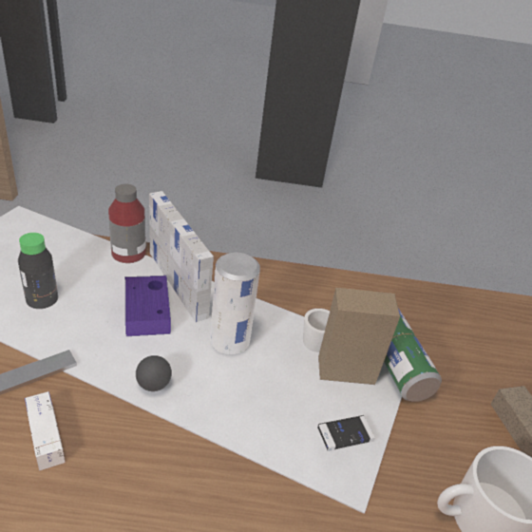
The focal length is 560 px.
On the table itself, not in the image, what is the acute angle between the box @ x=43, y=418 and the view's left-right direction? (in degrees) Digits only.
64
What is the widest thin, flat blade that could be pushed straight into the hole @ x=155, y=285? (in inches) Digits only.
0.8
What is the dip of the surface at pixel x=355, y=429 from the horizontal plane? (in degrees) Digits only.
0
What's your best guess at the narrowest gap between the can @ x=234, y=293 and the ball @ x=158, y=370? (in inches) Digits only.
2.8
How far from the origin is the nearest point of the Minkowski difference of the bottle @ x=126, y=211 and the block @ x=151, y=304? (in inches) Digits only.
2.5
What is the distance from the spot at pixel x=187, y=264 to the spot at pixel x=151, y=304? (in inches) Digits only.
2.9
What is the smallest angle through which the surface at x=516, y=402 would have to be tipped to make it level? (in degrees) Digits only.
1
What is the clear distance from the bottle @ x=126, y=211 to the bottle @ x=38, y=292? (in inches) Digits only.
4.1
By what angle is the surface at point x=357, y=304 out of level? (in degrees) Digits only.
0
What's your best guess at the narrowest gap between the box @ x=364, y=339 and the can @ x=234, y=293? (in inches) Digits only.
3.7
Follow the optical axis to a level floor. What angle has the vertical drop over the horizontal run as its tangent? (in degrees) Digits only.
38
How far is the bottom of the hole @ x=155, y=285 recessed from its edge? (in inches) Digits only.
0.6
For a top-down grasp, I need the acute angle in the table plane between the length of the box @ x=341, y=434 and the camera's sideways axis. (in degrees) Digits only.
17
